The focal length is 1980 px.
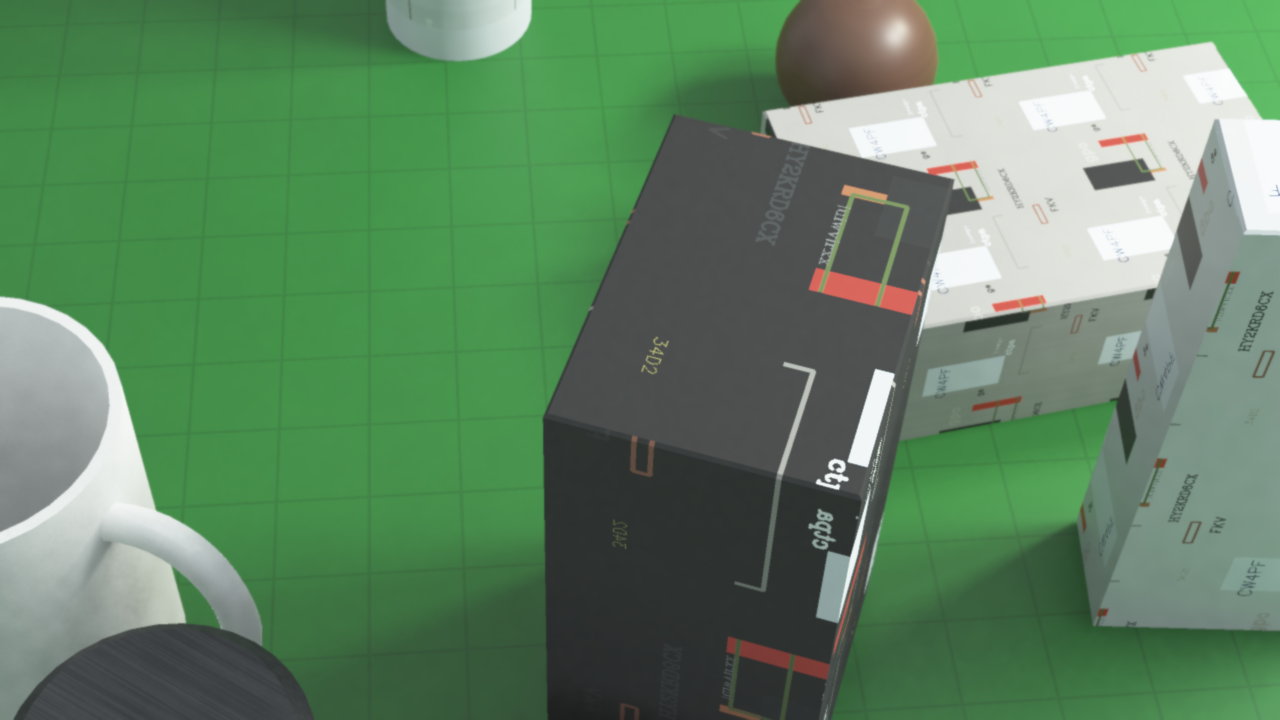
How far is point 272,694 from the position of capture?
0.42 m

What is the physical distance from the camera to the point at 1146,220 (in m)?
0.61

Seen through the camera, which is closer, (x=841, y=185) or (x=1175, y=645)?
(x=841, y=185)

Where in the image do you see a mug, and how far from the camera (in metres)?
(93, 526), 0.480 metres

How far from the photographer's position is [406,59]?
0.73 meters

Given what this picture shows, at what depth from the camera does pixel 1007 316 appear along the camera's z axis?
584 millimetres

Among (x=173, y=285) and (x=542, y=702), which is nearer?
(x=542, y=702)

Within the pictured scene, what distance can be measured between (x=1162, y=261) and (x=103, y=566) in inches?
12.60

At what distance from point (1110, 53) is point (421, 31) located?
0.26 metres

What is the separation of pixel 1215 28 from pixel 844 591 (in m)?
0.41

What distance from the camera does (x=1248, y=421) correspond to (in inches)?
19.80

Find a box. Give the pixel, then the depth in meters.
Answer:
(733, 430), 0.404 meters

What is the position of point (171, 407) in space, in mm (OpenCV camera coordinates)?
(-147, 15, 621)

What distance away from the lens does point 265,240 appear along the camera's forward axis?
0.67m

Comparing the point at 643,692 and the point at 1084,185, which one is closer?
the point at 643,692

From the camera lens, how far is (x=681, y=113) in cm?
71.3

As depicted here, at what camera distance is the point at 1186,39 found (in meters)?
0.75

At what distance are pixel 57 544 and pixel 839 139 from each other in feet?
0.92

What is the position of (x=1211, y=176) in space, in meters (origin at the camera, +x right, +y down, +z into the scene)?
(0.137, -0.044, 0.475)
